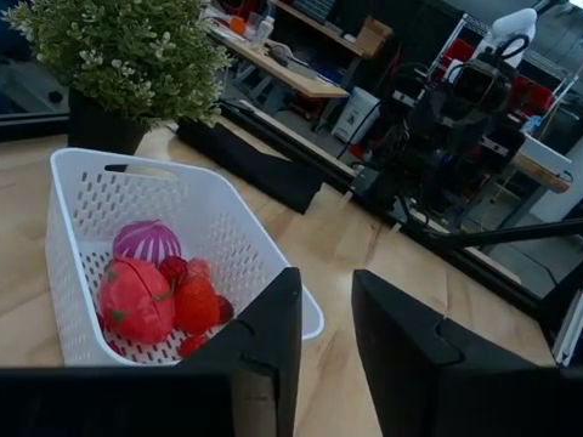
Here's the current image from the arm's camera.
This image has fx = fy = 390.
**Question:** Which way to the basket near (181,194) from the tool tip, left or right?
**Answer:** Left.

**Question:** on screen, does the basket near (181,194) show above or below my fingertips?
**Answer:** Above.

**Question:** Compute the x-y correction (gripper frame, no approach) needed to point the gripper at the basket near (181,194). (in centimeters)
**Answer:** Left: 11.0 centimeters, down: 4.3 centimeters.

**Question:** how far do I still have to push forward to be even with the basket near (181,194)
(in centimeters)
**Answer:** 24.9 centimeters.

